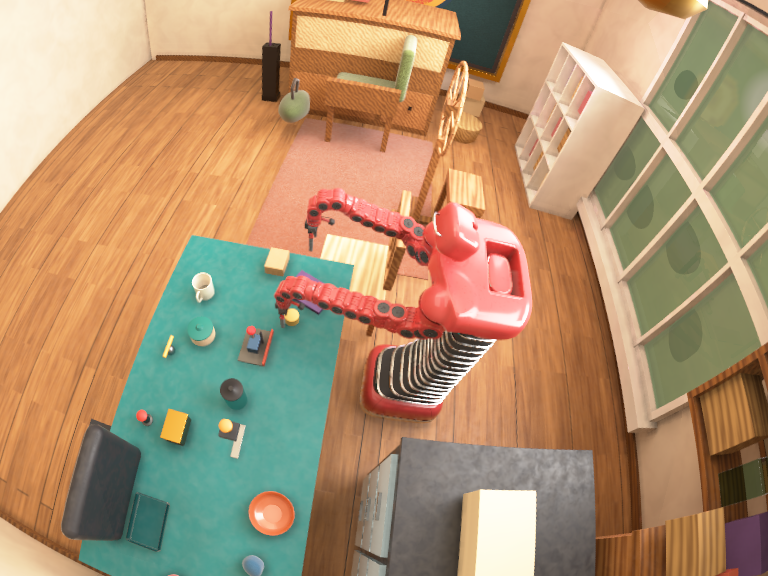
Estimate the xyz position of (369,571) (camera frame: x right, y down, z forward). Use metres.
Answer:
(-0.060, 1.173, 1.326)

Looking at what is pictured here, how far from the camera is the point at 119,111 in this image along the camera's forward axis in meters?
3.856

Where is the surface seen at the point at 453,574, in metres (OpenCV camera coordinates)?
(0.245, 1.009, 1.108)

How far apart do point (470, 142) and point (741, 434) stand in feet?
13.417

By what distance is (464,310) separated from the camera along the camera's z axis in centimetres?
130.5

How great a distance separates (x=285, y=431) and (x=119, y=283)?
2.077 metres

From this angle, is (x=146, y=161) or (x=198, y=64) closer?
(x=146, y=161)

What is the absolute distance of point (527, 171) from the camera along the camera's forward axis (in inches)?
167.13

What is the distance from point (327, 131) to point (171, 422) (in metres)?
3.298

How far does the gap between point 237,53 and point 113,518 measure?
5781 millimetres

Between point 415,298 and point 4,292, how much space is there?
11.955 ft

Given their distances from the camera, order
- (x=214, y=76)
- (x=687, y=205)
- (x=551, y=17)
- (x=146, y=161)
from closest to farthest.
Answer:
(x=687, y=205) < (x=146, y=161) < (x=551, y=17) < (x=214, y=76)

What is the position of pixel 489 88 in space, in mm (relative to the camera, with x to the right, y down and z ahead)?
(1498, -2832, 4929)

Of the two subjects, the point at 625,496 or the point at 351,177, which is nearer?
the point at 625,496

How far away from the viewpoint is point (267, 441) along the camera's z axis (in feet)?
4.926

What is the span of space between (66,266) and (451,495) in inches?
132.17

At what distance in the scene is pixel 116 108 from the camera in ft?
12.757

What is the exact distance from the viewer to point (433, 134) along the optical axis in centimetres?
442.1

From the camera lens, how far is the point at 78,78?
3.336 metres

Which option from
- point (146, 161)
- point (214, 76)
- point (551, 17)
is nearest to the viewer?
point (146, 161)

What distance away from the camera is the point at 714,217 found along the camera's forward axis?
1970 millimetres

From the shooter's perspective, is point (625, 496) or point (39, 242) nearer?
point (625, 496)

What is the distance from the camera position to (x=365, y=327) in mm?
2799
